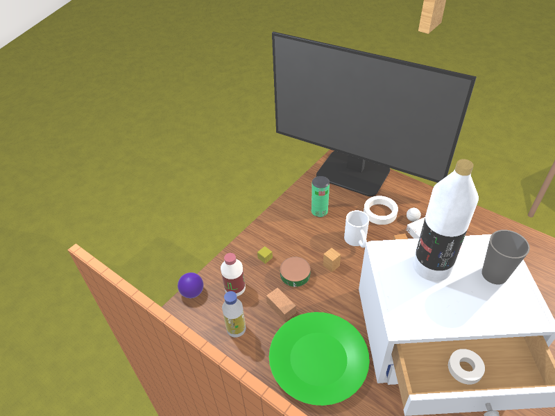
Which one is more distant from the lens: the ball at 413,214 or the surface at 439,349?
ball at 413,214
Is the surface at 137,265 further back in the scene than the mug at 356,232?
Yes.
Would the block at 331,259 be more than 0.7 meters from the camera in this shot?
Yes.
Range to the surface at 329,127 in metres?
1.56
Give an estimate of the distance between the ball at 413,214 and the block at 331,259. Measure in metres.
0.32
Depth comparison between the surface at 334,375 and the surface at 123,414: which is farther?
surface at 123,414
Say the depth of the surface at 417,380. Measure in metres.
1.01
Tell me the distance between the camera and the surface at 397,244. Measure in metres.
1.16
